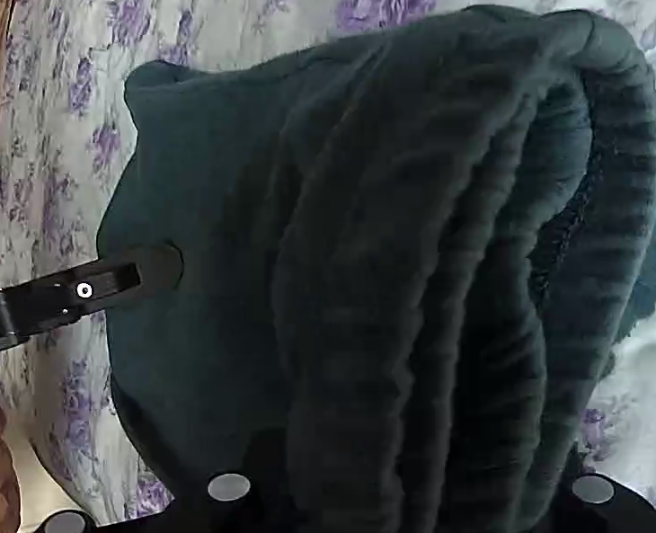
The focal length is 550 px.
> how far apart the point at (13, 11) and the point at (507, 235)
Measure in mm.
911 mm
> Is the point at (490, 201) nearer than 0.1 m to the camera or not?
yes
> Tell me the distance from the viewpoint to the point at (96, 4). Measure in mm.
378 mm
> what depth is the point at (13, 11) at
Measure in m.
0.706 m
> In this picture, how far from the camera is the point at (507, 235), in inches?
3.2 in
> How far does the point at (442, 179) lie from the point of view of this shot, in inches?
2.9 in
